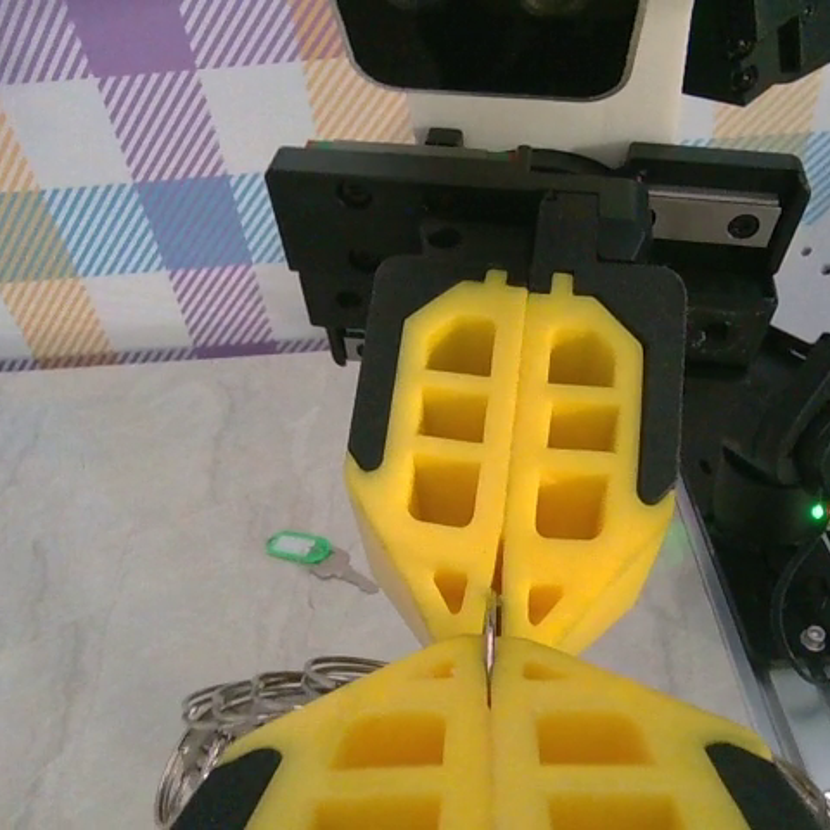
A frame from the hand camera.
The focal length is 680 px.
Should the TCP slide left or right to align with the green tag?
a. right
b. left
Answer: b
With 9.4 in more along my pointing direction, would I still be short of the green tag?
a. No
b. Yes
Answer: b
